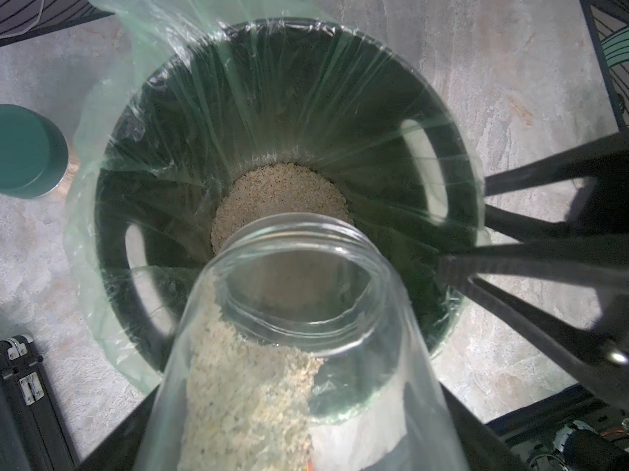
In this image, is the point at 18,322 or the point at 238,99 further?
the point at 18,322

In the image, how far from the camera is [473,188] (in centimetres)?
17.0

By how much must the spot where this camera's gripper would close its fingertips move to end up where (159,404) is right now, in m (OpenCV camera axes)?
(-0.042, -0.003, -0.016)

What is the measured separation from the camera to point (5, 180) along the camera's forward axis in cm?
23.4

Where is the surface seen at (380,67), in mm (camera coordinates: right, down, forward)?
(38, -93, 161)

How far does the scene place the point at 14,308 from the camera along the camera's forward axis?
33.0cm

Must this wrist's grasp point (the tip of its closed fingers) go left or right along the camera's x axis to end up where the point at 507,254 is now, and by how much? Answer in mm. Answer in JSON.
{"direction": "right", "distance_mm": 90}

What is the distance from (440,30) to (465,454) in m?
0.519

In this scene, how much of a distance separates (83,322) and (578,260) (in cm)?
49.4

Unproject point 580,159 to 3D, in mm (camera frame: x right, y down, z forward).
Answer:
(132, -35, 143)

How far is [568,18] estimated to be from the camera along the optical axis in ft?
1.493

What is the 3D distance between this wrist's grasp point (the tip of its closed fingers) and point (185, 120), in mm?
162

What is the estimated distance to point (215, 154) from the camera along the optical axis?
225 millimetres

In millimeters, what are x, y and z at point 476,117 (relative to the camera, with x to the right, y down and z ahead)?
(247, -169, 429)

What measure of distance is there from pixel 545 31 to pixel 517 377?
508mm

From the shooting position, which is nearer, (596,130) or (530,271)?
(530,271)

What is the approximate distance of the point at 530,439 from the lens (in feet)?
1.351

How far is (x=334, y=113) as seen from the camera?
0.684 feet

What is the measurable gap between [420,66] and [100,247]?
466mm

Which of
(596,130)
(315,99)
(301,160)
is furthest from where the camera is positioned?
(596,130)

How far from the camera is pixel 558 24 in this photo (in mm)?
452

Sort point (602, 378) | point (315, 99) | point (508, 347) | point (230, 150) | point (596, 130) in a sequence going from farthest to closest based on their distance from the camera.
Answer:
point (596, 130) → point (508, 347) → point (230, 150) → point (315, 99) → point (602, 378)

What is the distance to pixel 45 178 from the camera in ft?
0.803

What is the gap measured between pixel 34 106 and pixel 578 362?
0.588 metres

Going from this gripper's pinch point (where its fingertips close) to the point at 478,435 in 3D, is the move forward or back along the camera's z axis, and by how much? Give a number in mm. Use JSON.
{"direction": "back", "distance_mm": 24}

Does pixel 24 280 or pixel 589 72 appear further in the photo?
pixel 589 72

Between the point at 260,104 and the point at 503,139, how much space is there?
40.9cm
